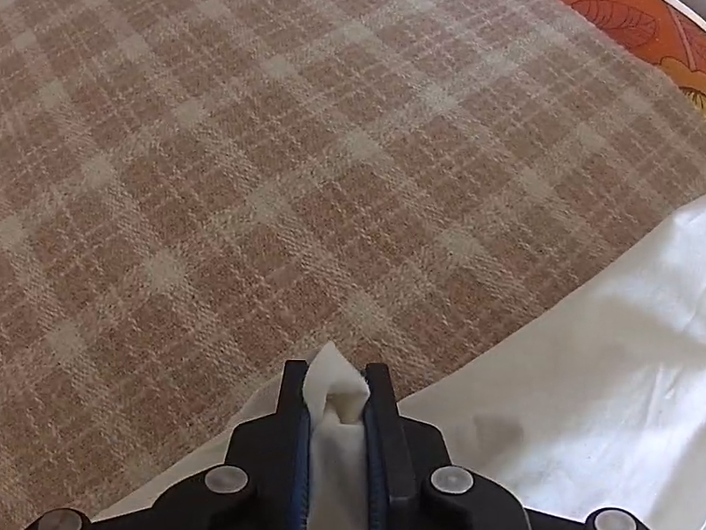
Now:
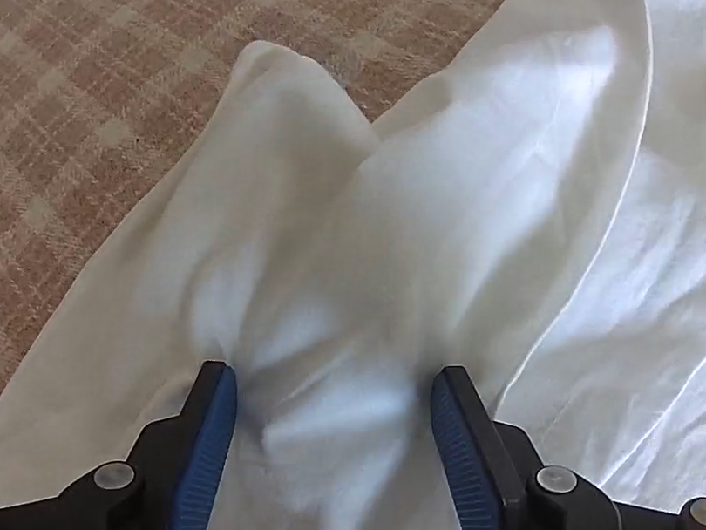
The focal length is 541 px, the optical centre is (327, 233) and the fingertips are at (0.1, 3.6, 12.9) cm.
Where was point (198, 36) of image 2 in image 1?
[276, 174]
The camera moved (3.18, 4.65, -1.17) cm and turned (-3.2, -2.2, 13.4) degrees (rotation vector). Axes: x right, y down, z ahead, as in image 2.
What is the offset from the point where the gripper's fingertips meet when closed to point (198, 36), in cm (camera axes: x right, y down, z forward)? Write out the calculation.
Same point in image 1: (276, 174)
Lens distortion: too large to triangulate
Depth ≈ 18.2 cm
Right of the camera ≈ -4.7 cm
Down from the camera ≈ -7.1 cm
From the fingertips = (right, down, depth) − fingertips = (-4.7, -7.1, 18.2) − (0.1, 3.6, 12.9) = (-4.8, -10.7, 5.3) cm
If I closed now, would that point be between the fingertips? no
